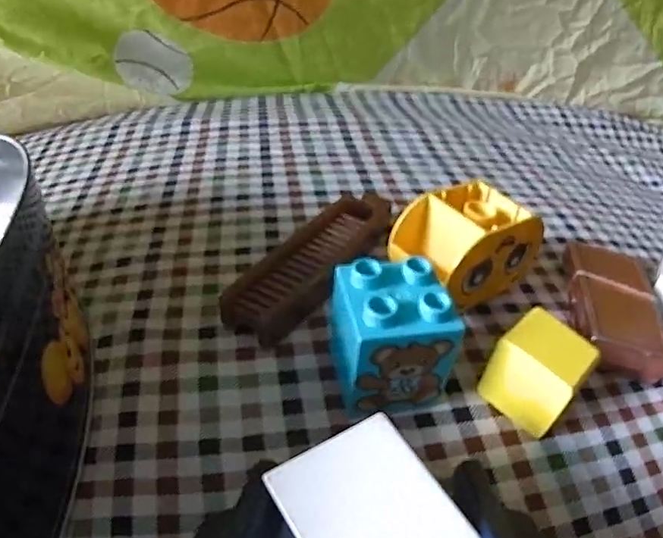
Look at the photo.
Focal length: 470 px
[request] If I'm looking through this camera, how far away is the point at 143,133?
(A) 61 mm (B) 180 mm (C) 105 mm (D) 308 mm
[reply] D
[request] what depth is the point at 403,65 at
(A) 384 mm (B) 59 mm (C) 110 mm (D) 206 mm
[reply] A
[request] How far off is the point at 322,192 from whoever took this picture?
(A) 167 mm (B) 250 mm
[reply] B
